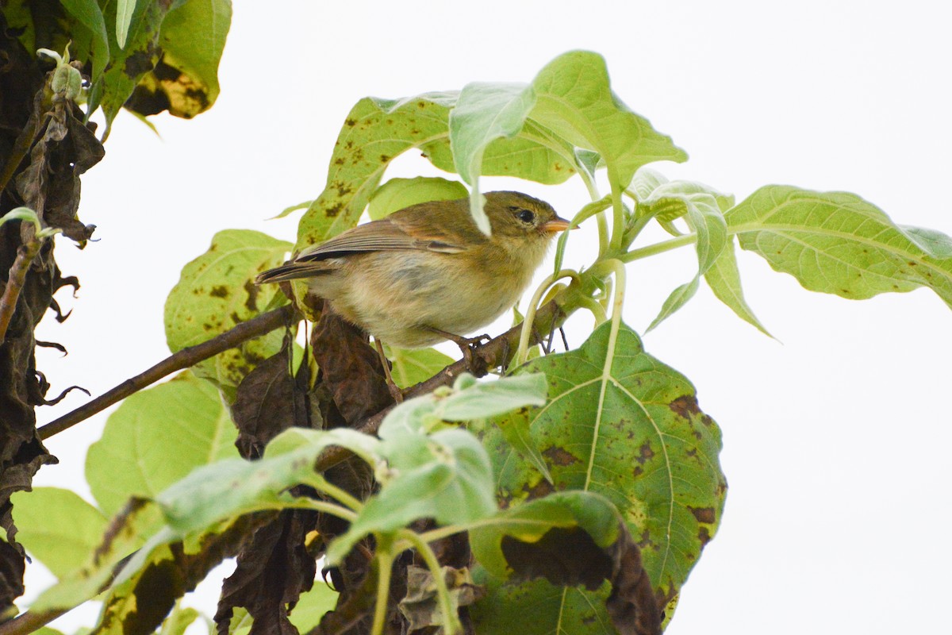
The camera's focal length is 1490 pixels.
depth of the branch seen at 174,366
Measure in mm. Looks like 458 millimetres.
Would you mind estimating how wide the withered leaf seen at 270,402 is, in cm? 2.7 centimetres, roughly.
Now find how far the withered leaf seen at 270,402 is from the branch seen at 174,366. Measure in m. Looks like 0.031 metres.
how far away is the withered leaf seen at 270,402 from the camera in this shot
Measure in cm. Looks like 45.7 centimetres.
